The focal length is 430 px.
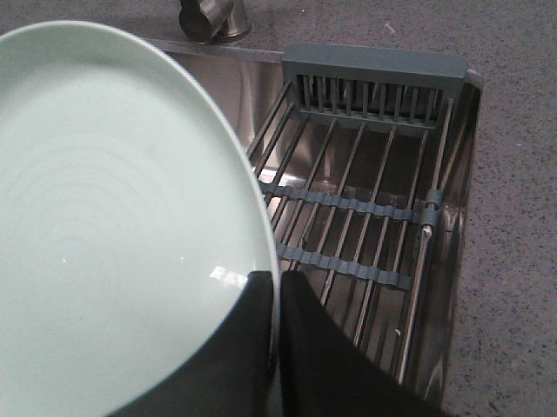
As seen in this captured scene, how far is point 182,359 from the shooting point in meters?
0.142

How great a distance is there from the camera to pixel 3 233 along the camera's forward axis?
0.175 m

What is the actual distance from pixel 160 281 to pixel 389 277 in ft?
0.894

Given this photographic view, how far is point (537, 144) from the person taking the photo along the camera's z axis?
1.190ft

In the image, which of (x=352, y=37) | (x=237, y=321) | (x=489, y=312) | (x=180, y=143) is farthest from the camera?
(x=352, y=37)

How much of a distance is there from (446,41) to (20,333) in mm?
475

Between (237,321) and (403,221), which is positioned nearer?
(237,321)

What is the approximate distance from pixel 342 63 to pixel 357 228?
18.4 centimetres

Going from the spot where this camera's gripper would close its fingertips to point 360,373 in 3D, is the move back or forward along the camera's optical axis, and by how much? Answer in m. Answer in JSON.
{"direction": "back", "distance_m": 0.050}

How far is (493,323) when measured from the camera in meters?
0.273

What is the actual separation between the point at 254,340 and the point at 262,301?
0.016 metres

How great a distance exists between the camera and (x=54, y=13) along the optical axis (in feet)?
2.130

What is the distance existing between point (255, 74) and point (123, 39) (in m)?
0.399

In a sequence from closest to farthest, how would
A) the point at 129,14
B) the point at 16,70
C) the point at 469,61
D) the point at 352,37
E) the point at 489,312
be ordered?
the point at 16,70, the point at 489,312, the point at 469,61, the point at 352,37, the point at 129,14

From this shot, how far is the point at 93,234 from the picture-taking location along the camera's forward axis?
0.162 m

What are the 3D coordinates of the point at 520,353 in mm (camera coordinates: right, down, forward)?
(145, 94, 260)

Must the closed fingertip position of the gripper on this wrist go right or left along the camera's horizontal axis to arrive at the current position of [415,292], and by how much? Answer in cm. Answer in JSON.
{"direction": "right", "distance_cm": 9.7}

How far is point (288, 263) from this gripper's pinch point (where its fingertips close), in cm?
29.4

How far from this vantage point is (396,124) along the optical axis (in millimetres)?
495

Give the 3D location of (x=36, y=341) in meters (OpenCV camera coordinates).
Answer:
(-0.090, 0.054, 0.160)

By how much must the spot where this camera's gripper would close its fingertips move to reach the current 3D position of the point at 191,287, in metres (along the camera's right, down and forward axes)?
(-0.030, 0.001, 0.027)

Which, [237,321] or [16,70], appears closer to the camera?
[237,321]

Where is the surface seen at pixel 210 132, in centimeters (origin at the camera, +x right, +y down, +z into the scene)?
(-2.4, -2.3, 15.2)

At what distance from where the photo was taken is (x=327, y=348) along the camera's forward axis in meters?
0.078

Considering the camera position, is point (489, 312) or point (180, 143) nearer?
point (180, 143)

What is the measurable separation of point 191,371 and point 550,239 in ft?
1.026

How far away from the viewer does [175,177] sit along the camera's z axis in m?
0.155
